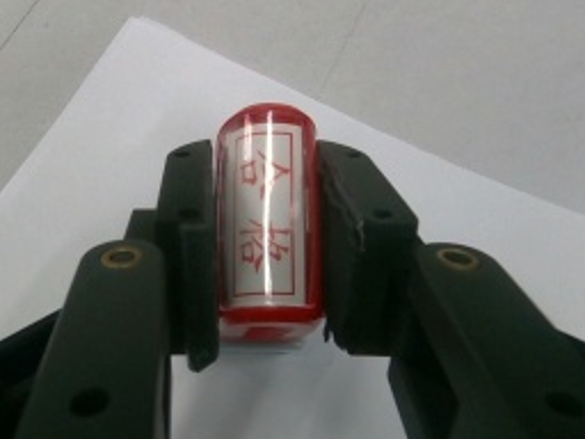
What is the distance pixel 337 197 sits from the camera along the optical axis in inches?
3.84

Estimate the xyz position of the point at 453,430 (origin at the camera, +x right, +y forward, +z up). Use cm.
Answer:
(2.1, 6.7, -2.8)

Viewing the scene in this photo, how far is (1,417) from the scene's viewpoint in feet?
0.20

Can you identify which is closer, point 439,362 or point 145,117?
point 439,362

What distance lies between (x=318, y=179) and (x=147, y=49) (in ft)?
0.24

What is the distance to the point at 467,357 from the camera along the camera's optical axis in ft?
0.21

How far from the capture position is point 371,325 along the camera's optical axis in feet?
0.30

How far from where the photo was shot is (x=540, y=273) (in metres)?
0.14

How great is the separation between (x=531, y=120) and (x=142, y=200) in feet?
0.39

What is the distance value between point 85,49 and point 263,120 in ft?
0.23

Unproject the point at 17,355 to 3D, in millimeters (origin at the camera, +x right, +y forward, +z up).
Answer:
(-40, 67, -20)

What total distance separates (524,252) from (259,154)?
0.08 metres

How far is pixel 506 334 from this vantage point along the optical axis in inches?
2.61

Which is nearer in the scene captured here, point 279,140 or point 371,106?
point 279,140

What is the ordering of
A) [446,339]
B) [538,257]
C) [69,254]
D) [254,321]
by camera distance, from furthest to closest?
[538,257] > [69,254] > [254,321] > [446,339]

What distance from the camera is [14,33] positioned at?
0.458 feet

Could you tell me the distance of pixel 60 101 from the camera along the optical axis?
135 millimetres

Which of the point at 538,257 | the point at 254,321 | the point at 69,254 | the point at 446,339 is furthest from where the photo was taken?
the point at 538,257

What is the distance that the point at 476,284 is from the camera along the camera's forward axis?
7.6 cm

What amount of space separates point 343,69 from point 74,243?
9.4cm

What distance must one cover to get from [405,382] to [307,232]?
0.116 feet

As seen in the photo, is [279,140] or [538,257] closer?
[279,140]

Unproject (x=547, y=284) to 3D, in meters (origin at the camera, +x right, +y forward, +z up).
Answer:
(0.068, 0.142, -0.018)
